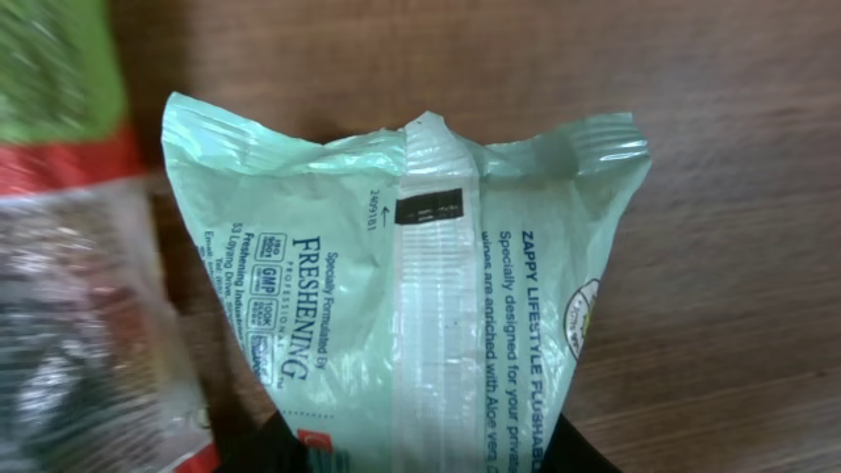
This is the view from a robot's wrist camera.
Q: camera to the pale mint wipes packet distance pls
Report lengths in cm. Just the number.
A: 6.7
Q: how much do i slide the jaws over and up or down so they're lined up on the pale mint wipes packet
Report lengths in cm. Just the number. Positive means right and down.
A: (-0.2, -4.1)
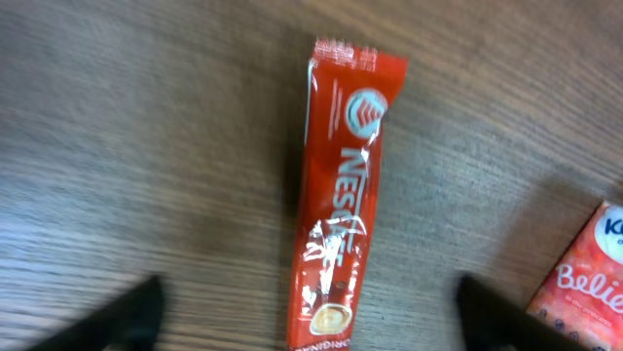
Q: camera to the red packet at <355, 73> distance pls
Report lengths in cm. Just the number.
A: 9.7
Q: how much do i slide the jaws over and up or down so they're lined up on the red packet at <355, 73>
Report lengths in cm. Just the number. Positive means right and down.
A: (1.4, -5.8)
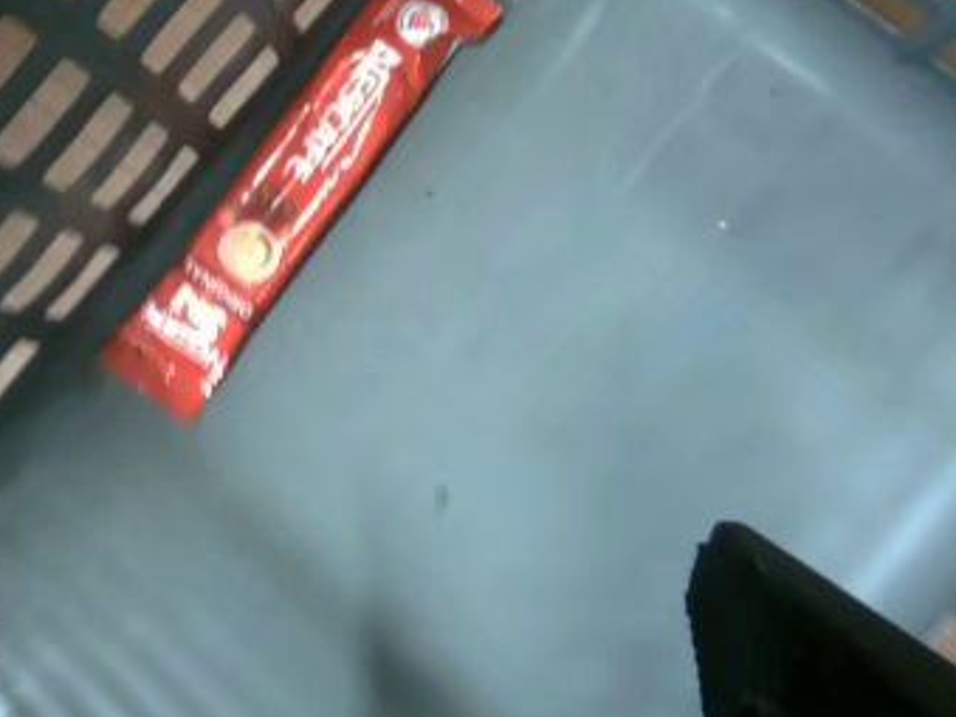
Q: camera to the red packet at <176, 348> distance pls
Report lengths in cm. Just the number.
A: 27.3
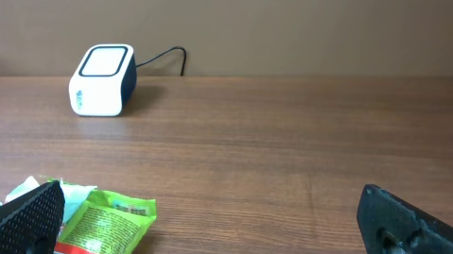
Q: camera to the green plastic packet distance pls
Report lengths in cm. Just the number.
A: 26.8
